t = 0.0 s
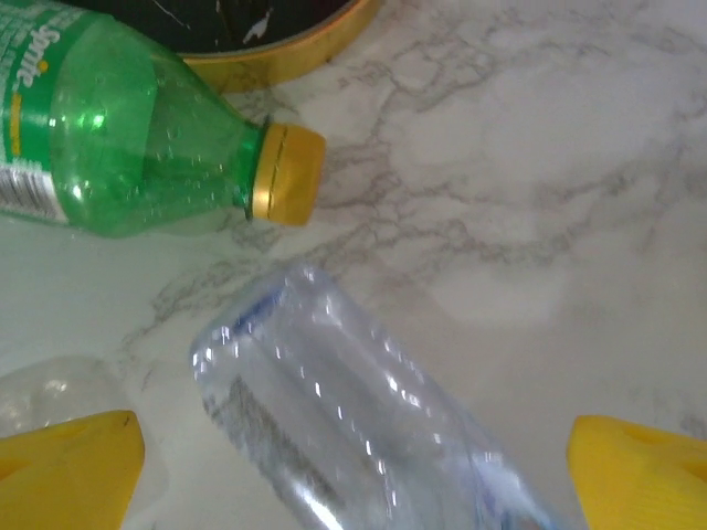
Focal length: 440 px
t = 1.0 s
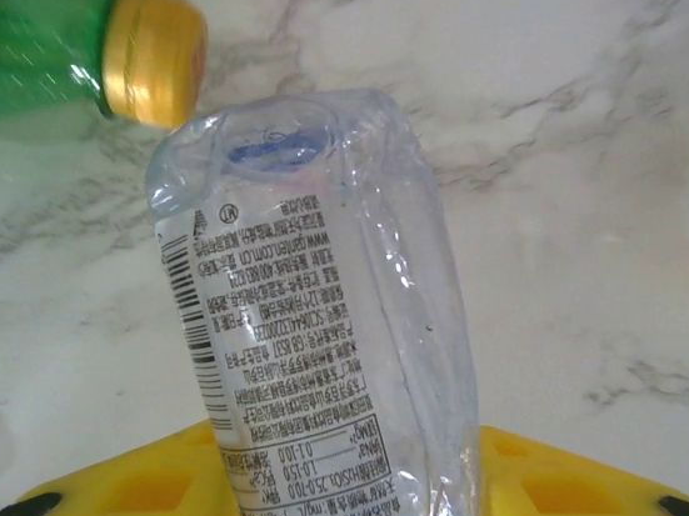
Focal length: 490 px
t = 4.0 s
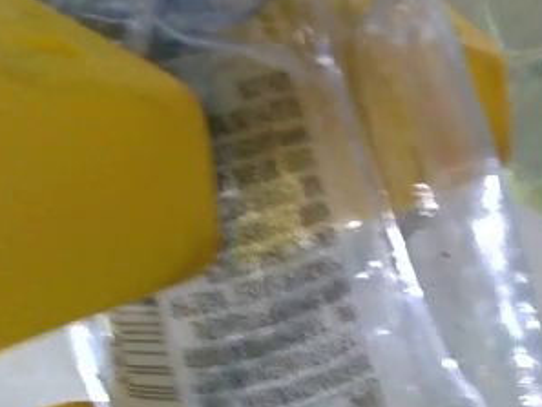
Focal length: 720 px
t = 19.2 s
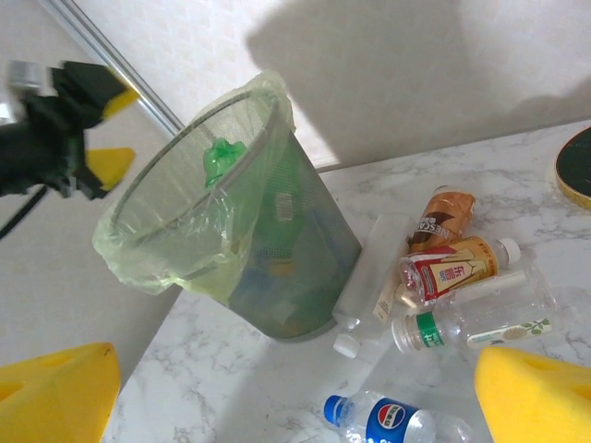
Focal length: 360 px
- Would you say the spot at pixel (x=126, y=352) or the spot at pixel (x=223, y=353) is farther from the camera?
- the spot at pixel (x=126, y=352)
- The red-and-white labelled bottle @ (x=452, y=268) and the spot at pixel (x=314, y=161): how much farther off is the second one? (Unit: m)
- 0.428 meters
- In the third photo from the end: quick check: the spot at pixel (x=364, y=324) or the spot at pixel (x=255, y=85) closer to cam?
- the spot at pixel (x=364, y=324)
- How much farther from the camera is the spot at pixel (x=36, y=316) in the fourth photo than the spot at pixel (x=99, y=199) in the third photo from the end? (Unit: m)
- 0.508 meters
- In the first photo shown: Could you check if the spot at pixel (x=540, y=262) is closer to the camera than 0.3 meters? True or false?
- true
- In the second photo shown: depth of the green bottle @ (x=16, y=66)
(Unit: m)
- 0.108 meters
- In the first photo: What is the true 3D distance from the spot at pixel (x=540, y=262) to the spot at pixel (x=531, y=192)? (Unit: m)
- 0.028 meters
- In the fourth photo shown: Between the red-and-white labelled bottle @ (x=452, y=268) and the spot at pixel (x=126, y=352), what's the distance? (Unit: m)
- 0.692 meters
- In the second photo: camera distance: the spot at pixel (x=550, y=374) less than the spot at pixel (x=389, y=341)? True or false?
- false
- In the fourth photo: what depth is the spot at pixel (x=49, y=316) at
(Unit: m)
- 0.668 meters
